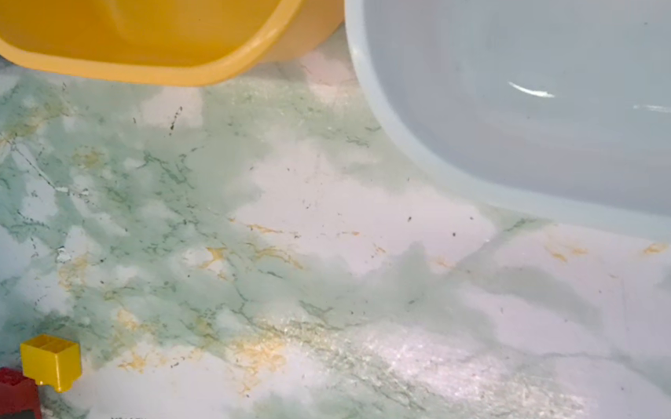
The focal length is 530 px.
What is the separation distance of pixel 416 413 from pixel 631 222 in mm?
131

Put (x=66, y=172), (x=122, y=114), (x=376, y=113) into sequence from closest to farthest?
(x=376, y=113)
(x=122, y=114)
(x=66, y=172)

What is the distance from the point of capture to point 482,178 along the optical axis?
13.2 centimetres

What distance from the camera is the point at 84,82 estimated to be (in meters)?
0.27

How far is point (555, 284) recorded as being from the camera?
0.19 metres

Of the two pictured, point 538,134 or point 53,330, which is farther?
point 53,330

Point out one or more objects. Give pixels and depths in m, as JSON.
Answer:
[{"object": "white container", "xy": [662, 31], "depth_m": 0.165}]

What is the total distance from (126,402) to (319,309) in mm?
140

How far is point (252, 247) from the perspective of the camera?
241mm

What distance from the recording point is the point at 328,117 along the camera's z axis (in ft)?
0.71

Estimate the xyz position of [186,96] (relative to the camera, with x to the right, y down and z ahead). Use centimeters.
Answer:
(-6.9, -4.9, 24.2)

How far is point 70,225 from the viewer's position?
0.29m

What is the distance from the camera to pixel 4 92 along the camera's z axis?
0.29 m

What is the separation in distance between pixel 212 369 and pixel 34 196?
0.14m

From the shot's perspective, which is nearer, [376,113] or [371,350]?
[376,113]

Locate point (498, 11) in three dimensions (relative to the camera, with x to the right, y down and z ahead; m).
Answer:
(0.055, -0.063, 0.181)

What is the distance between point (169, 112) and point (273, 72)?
0.194 feet

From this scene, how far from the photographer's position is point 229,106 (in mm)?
234
